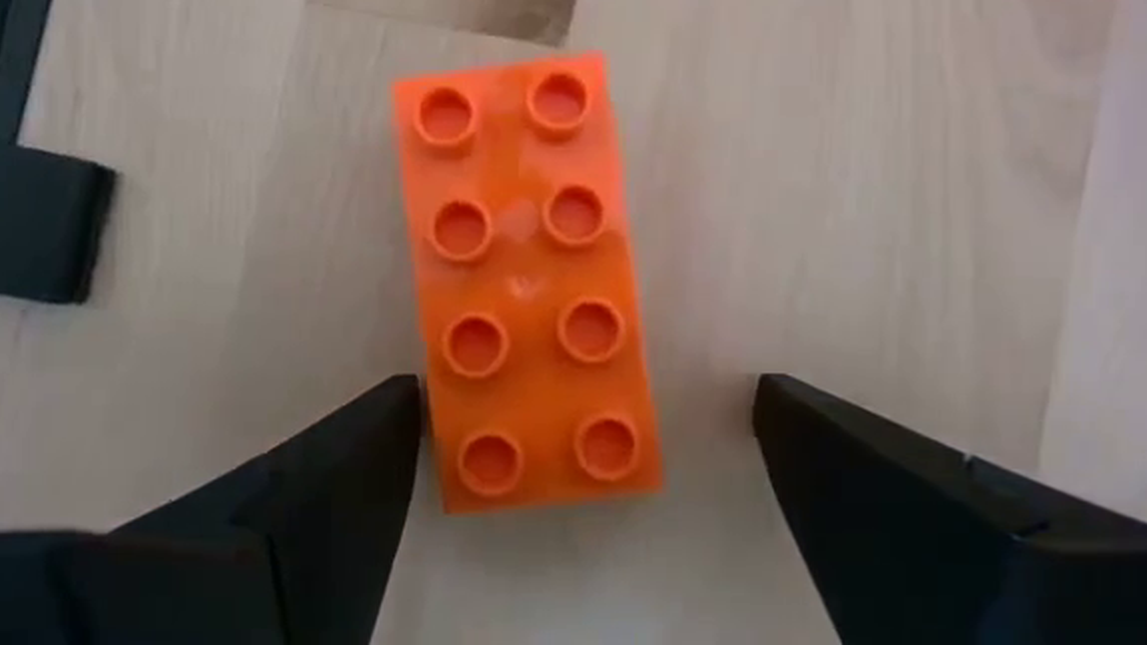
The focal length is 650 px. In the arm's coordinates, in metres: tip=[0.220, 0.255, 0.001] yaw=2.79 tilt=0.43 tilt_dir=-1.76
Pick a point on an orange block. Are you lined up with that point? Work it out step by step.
Orange block: at (543, 414)
Spot straight below the gripper: (588, 399)
Gap right in the picture ≈ -0.007 m
Gap up in the picture ≈ -0.001 m
Picture right, in the arm's axes = (cos(yaw), sin(yaw)) = (cos(2.79), sin(2.79)) = (-0.939, 0.344)
Picture up, in the arm's axes = (-sin(yaw), cos(yaw)) = (-0.344, -0.939)
Move = gap right * picture right + gap up * picture up = -0.007 * (-0.939, 0.344) + (-0.001) * (-0.344, -0.939) = (0.007, -0.001) m
Target = tip + move = (0.220, 0.255) + (0.007, -0.001) = (0.227, 0.254) m
Distance to move = sqrt(0.007^2 + (-0.001)^2) = 0.007 m
Lined up (within 0.02 m)? 0.007 < 0.02, so yes
